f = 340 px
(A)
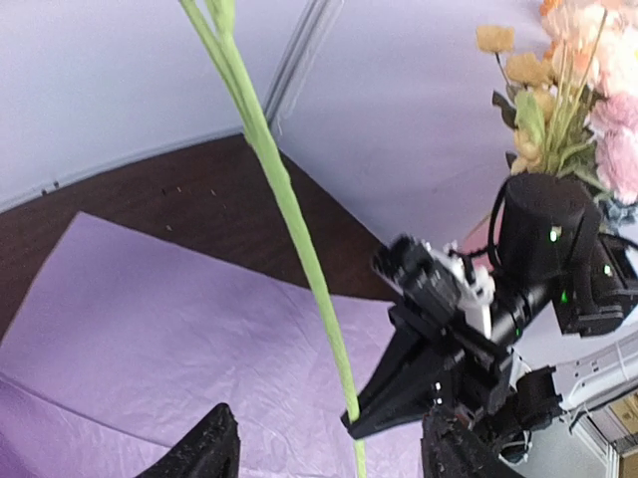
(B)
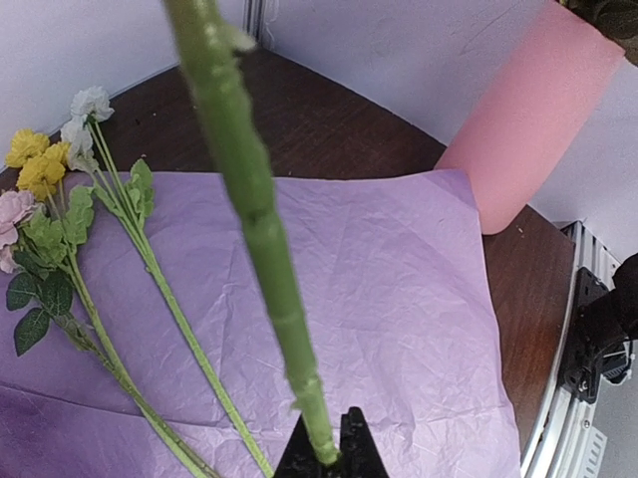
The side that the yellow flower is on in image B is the left.
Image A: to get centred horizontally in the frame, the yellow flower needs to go left.
